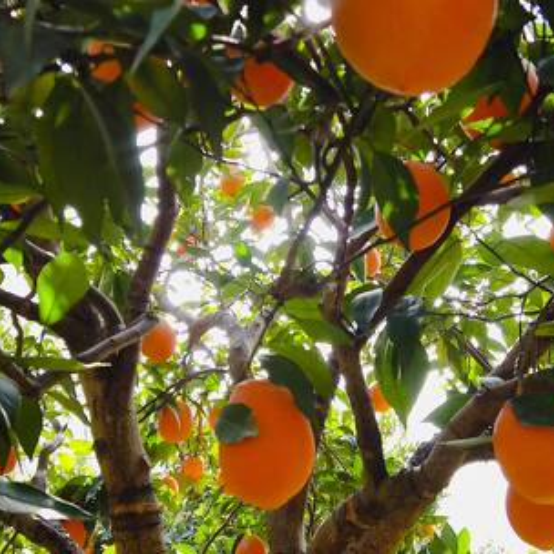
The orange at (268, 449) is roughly seven centimetres across.
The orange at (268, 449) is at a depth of eighty-nine centimetres.
